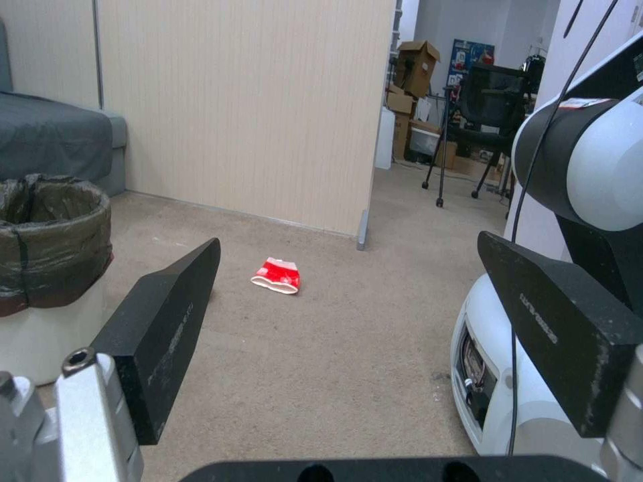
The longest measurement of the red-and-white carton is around 0.151 m.
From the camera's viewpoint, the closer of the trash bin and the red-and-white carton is the trash bin.
